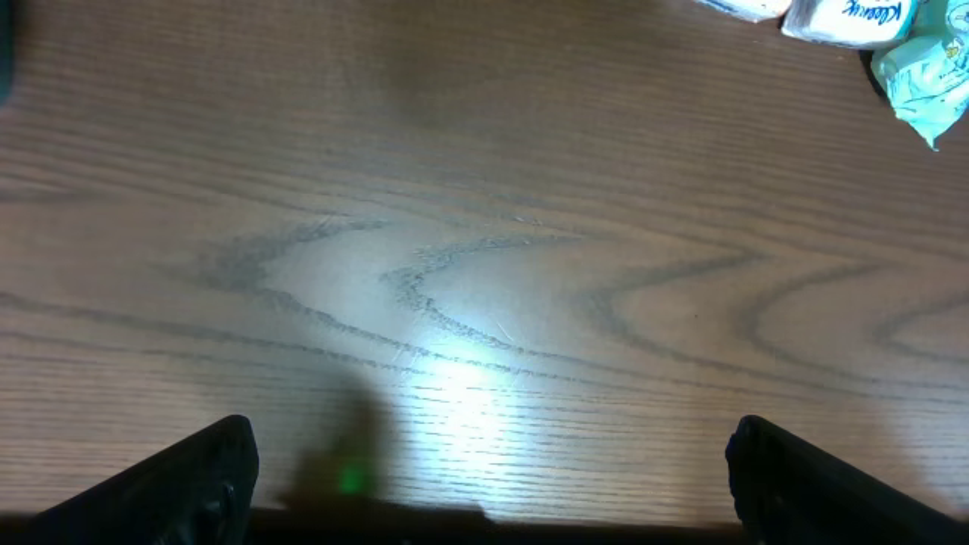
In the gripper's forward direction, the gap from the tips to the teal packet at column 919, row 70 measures 19 cm.
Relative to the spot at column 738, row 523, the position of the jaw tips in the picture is higher.
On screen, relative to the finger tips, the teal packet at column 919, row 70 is higher.
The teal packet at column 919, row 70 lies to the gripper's right.
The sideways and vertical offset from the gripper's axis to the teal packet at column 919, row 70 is 21 cm to the right and 6 cm up.
